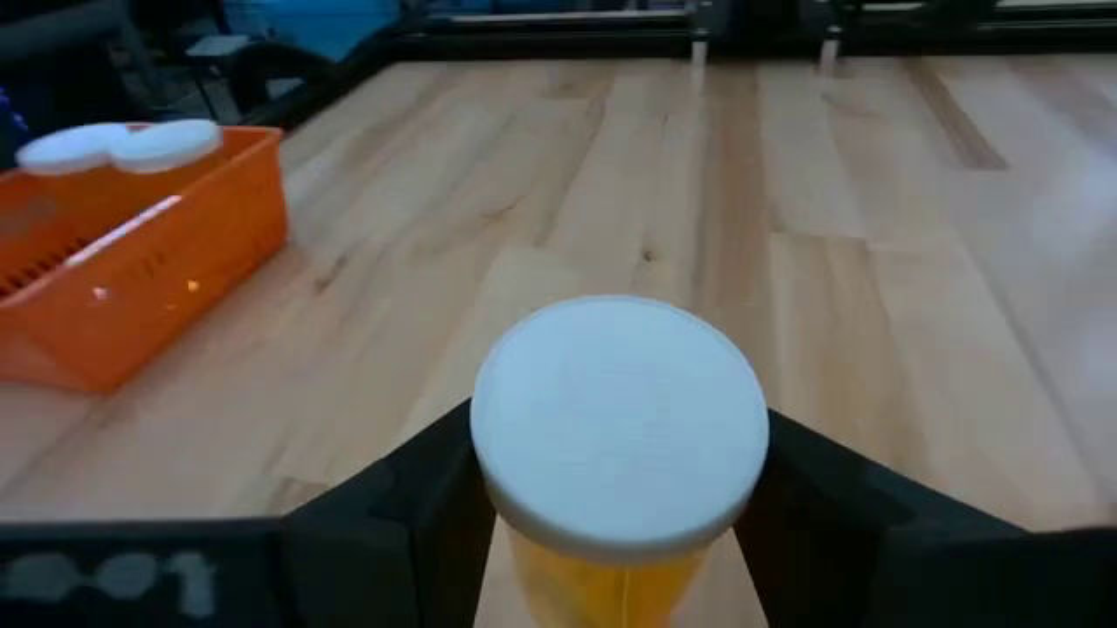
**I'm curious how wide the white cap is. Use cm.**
4.1

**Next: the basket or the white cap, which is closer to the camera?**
white cap

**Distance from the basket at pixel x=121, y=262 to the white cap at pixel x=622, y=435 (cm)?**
23.2

